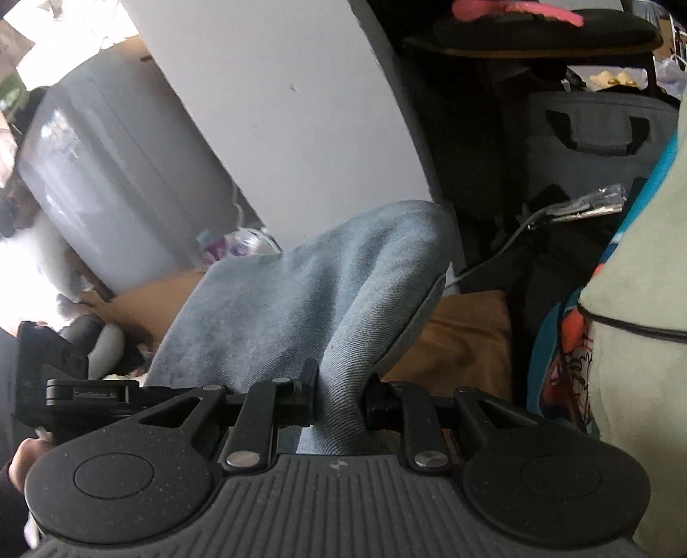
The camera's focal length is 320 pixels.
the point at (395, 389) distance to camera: 9.4 cm
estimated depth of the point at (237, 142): 35.7 cm
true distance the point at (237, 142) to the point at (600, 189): 54.0 cm
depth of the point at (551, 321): 22.0 cm
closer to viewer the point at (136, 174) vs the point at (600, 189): the point at (600, 189)
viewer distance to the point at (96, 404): 14.8 cm
